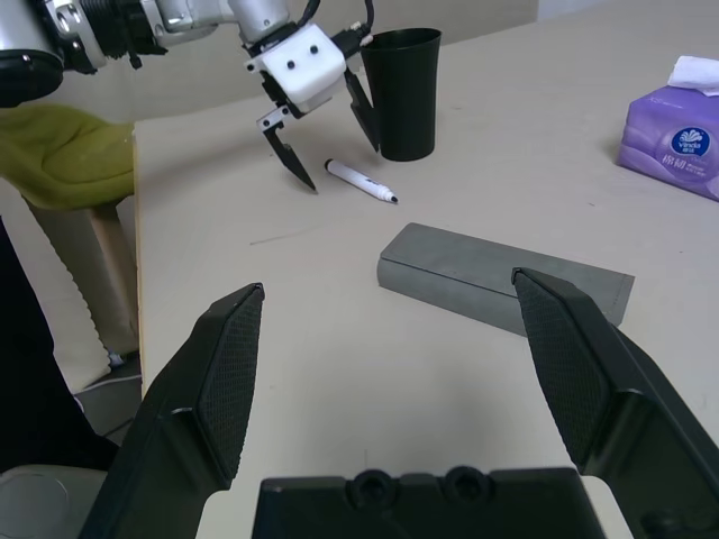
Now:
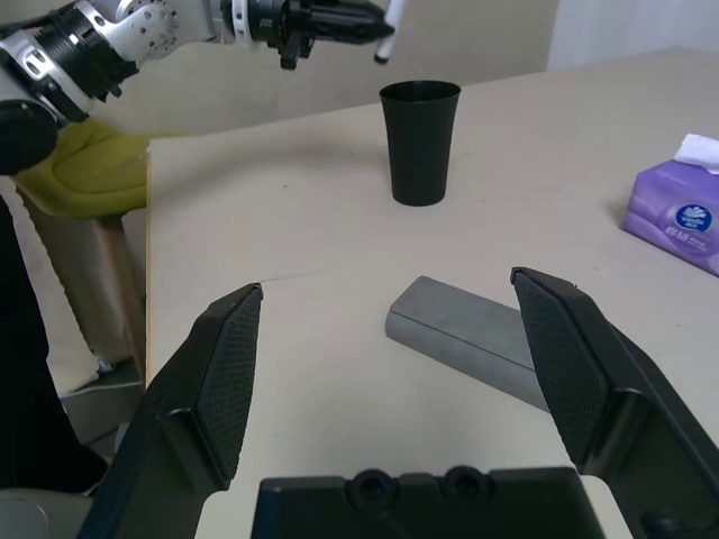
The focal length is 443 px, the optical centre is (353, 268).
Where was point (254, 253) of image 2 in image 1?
[243, 219]
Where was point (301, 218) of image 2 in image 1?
[289, 182]
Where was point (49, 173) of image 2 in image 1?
[39, 168]
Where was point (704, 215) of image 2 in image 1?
[701, 137]
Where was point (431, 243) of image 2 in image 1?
[422, 194]
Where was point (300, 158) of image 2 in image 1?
[286, 127]
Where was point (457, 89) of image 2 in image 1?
[439, 33]
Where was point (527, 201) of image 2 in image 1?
[519, 147]
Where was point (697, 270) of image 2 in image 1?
[695, 196]
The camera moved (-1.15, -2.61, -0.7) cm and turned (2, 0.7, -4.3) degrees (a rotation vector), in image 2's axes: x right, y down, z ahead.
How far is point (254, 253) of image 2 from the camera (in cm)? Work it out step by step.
Same point in image 1: (243, 219)
Lens distortion: small
Corrected for the turn = (243, 219) rotated by (-2, -0.7, 4.3) degrees = (241, 226)
Disparity in y = 226 - 253 = -27 px
Pixels from centre = 226 - 268 = -42 px
Depth = (focal length * move down - pixels from centre * move ahead) / disparity = (443 * (-2.61) - (-42) * (-0.7)) / (-27) = (-1156.23 - 29.4) / (-27) = -1185.63 / (-27) = 43.9 cm
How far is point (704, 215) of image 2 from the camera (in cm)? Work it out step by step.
Same point in image 1: (701, 137)
Lens distortion: small
Corrected for the turn = (701, 137) rotated by (-2, -0.7, 4.3) degrees = (697, 180)
Disparity in y = 180 - 215 = -35 px
Pixels from centre = 180 - 268 = -88 px
Depth = (focal length * move down - pixels from centre * move ahead) / disparity = (443 * (-2.61) - (-88) * (-0.7)) / (-35) = (-1156.23 - 61.6) / (-35) = -1217.83 / (-35) = 34.8 cm
